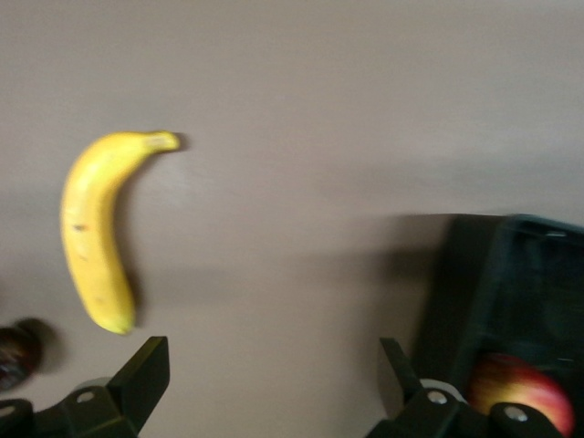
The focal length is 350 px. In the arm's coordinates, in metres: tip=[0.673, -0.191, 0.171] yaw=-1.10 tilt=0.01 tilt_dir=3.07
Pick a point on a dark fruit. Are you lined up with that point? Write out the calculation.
Dark fruit: at (16, 350)
Where the gripper would land: (285, 270)
Offset right in the image ≈ -0.238 m
Offset up in the image ≈ -0.062 m
Image right, in the arm's axes = (cos(yaw), sin(yaw)) = (cos(-1.10), sin(-1.10)) = (0.454, -0.891)
Image up, in the arm's axes = (-sin(yaw), cos(yaw)) = (0.891, 0.454)
Move = offset right × image right + offset up × image up = -0.238 × (0.454, -0.891) + (-0.062) × (0.891, 0.454) = (-0.163, 0.184) m
New position = tip + move = (0.673, -0.191) + (-0.163, 0.184) = (0.510, -0.007) m
Length of the move = √((-0.163)² + 0.184²) = 0.246 m
Lined up (within 0.02 m)? 0.246 ≥ 0.02, so no
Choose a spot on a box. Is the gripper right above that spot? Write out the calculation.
Box: at (511, 292)
Where the gripper would land: (285, 270)
Offset right in the image ≈ 0.218 m
Offset up in the image ≈ -0.026 m
Image right, in the arm's axes = (cos(yaw), sin(yaw)) = (cos(-1.10), sin(-1.10)) = (0.454, -0.891)
Image up, in the arm's axes = (-sin(yaw), cos(yaw)) = (0.891, 0.454)
Move = offset right × image right + offset up × image up = 0.218 × (0.454, -0.891) + (-0.026) × (0.891, 0.454) = (0.076, -0.206) m
New position = tip + move = (0.673, -0.191) + (0.076, -0.206) = (0.749, -0.397) m
Length of the move = √(0.076² + (-0.206)²) = 0.220 m
Lined up (within 0.02 m)? 0.220 ≥ 0.02, so no
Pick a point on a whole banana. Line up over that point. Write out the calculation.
Whole banana: at (96, 229)
Where the gripper would land: (285, 270)
Offset right in the image ≈ -0.160 m
Offset up in the image ≈ 0.045 m
Image right, in the arm's axes = (cos(yaw), sin(yaw)) = (cos(-1.10), sin(-1.10)) = (0.454, -0.891)
Image up, in the arm's axes = (-sin(yaw), cos(yaw)) = (0.891, 0.454)
Move = offset right × image right + offset up × image up = -0.160 × (0.454, -0.891) + 0.045 × (0.891, 0.454) = (-0.033, 0.163) m
New position = tip + move = (0.673, -0.191) + (-0.033, 0.163) = (0.640, -0.028) m
Length of the move = √((-0.033)² + 0.163²) = 0.166 m
Lined up before moving (within 0.02 m)? 0.166 ≥ 0.02, so no
